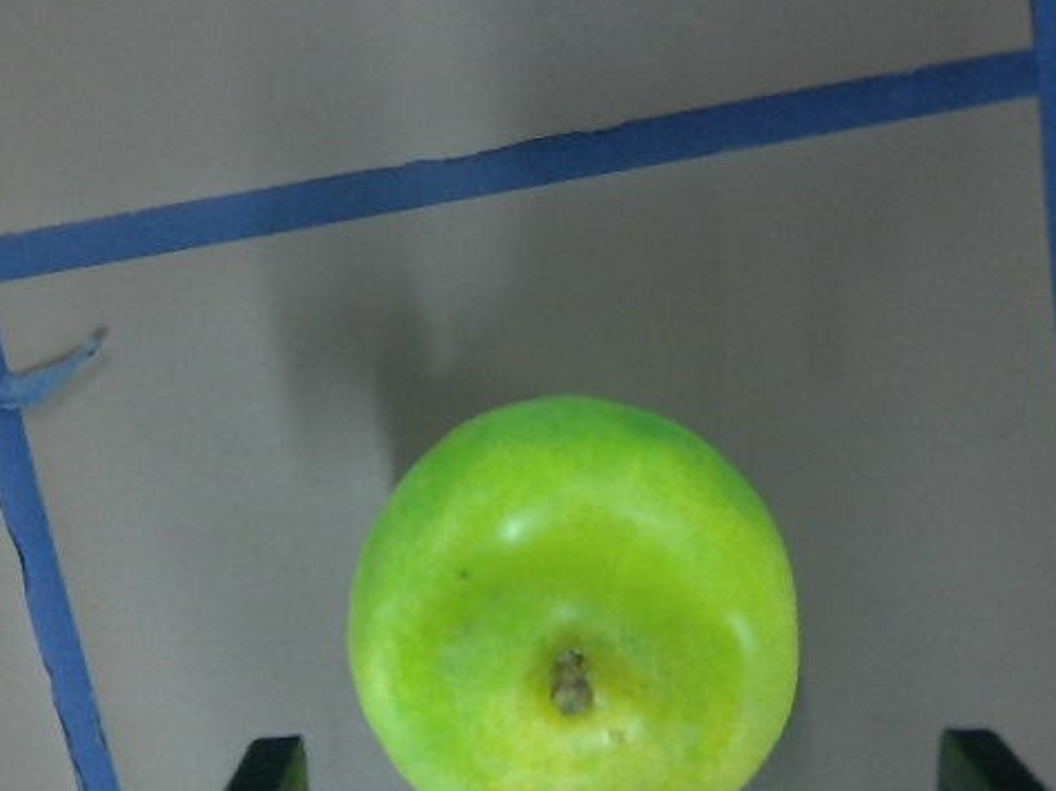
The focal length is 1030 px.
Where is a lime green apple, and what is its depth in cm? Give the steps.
Pixel: (571, 616)
Edge pixels: (373, 526), (780, 729)
Size in pixels = √((780 − 373)² + (729 − 526)²) = 455 px
Physical size ≈ 7.7 cm
Distance from the camera = focal length × physical size ÷ size in pixels = 1030 × 7.7 ÷ 455 = 17.4 cm
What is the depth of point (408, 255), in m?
0.220
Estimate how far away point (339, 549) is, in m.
0.231
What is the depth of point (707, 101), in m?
0.213
